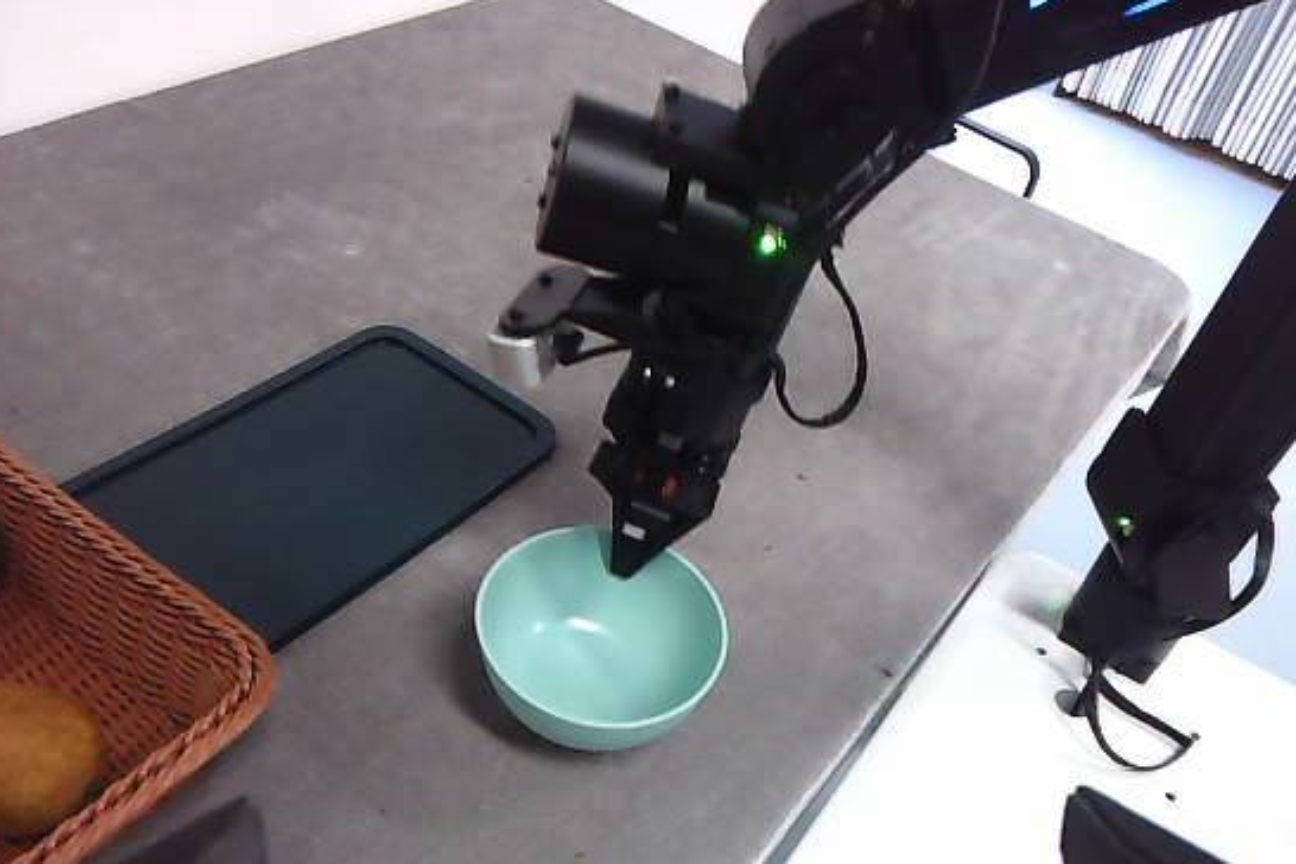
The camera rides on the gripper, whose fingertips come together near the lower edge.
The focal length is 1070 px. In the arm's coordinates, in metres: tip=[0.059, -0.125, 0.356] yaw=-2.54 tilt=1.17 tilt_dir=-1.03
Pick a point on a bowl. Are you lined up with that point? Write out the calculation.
Bowl: pixel (599, 658)
Where the gripper would land if it went straight down: below the image
Error right in the image: about 0.002 m
Error up in the image: about 0.305 m
Image right, in the arm's axes = (cos(yaw), sin(yaw)) = (cos(-2.54), sin(-2.54)) = (-0.824, -0.566)
Image up, in the arm's axes = (-sin(yaw), cos(yaw)) = (0.566, -0.824)
Move = error right * image right + error up * image up = 0.002 * (-0.824, -0.566) + 0.305 * (0.566, -0.824) = (0.171, -0.252) m
Goal = tip + move = (0.059, -0.125) + (0.171, -0.252) = (0.230, -0.377) m
Distance to move = sqrt(0.171^2 + (-0.252)^2) = 0.305 m
Lined up (within 0.02 m)? 0.305 >= 0.02, so no
